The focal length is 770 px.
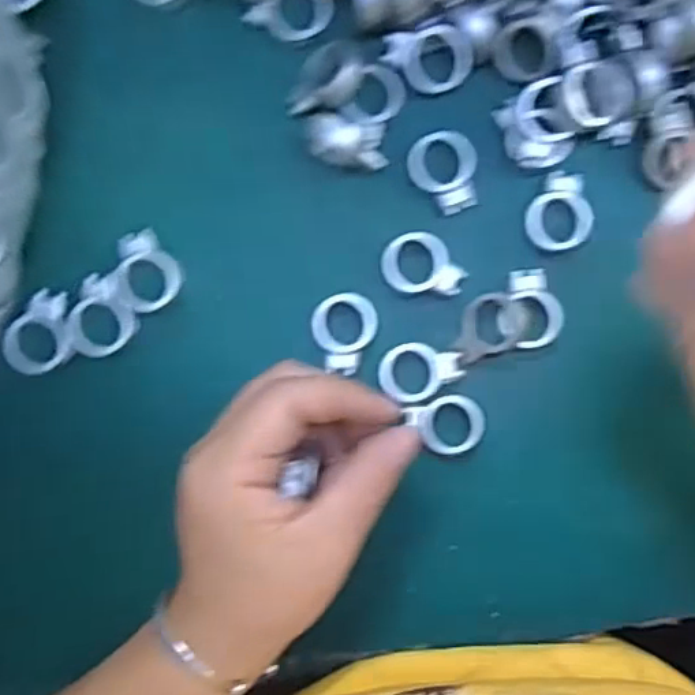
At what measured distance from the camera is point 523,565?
33.7 centimetres

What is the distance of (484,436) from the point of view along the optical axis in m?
0.335

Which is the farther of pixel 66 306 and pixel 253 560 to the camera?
pixel 66 306

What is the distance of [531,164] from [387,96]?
0.226 feet

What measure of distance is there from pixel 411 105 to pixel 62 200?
157 millimetres

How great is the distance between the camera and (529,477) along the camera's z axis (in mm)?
336

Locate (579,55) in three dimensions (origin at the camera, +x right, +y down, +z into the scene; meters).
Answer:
(0.095, -0.118, 0.318)

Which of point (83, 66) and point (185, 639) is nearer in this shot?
point (185, 639)

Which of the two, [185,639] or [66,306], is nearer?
[185,639]

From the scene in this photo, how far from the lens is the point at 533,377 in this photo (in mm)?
334

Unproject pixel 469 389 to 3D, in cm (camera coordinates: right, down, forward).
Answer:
(5.4, 1.9, 33.5)

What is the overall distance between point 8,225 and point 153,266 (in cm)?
5.6

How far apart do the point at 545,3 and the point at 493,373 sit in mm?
154

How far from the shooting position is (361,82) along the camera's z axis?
1.119 ft

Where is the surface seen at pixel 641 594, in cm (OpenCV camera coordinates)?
(13.5, 11.3, 33.5)

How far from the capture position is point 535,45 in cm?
33.9

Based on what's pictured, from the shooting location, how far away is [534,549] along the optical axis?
33.7 centimetres

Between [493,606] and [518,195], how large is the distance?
184 mm

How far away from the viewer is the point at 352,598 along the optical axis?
0.349m

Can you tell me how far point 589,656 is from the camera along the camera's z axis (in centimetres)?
32.1

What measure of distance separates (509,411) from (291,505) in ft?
0.382
